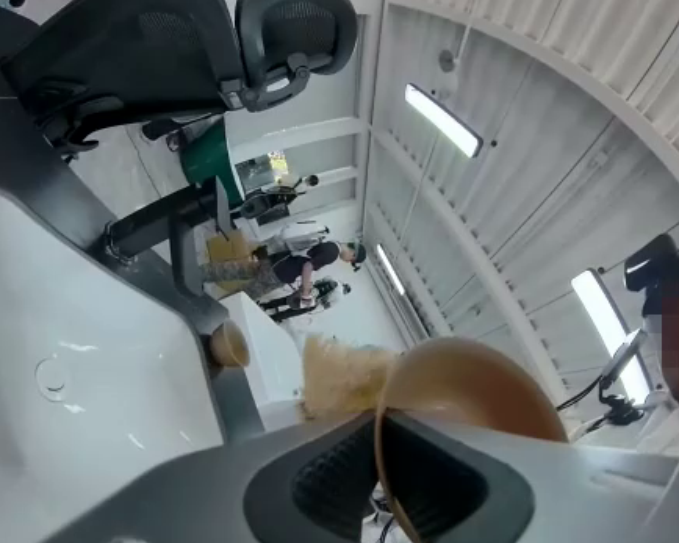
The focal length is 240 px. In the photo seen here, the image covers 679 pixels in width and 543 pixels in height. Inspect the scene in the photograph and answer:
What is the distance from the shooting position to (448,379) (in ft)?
0.415

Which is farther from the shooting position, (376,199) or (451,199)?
(376,199)

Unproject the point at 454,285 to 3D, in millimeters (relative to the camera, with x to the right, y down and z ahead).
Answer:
(1589, 178, 3021)

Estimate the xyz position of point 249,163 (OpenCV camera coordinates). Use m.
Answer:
(-1.378, -1.627, 3.431)

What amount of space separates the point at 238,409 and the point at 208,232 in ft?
9.340

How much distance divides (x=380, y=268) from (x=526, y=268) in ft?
9.459

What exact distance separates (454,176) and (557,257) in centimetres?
140.2

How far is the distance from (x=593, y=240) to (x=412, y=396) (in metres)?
1.932

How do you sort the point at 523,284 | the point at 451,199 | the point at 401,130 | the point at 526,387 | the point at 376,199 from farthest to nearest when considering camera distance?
the point at 376,199 > the point at 401,130 > the point at 451,199 > the point at 523,284 > the point at 526,387

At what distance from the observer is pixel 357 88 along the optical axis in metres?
3.021

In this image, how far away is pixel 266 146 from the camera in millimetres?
3263

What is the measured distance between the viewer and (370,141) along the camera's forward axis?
362.2cm

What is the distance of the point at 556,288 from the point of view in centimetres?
146.7

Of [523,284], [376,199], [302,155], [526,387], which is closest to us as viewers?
[526,387]

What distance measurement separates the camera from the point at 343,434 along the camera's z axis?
0.079 metres

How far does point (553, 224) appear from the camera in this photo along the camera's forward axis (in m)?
1.360

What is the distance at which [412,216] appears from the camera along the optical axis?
3507mm

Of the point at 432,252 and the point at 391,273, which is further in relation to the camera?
the point at 391,273

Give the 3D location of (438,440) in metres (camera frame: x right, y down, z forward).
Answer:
(0.034, 0.060, 0.066)

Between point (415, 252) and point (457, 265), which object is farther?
point (415, 252)

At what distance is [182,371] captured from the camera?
357mm

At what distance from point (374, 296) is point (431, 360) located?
4258 millimetres

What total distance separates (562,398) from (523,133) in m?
2.418
